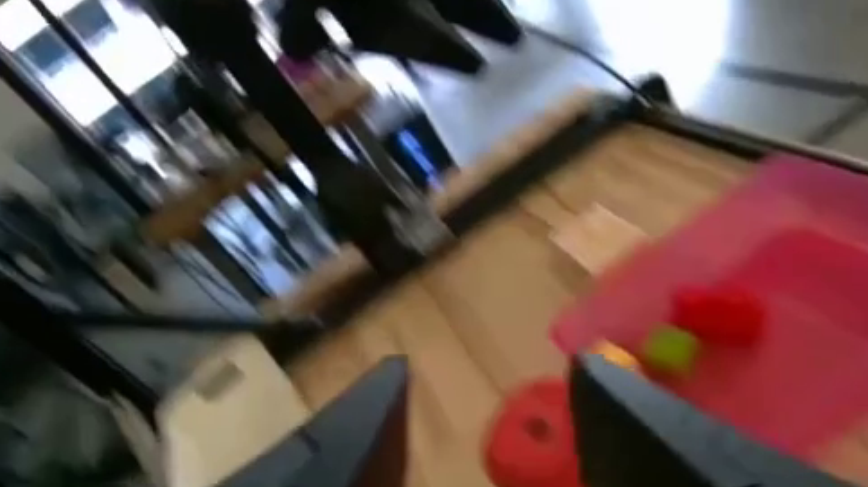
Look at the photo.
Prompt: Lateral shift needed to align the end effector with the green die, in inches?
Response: 6.6 inches right or so.

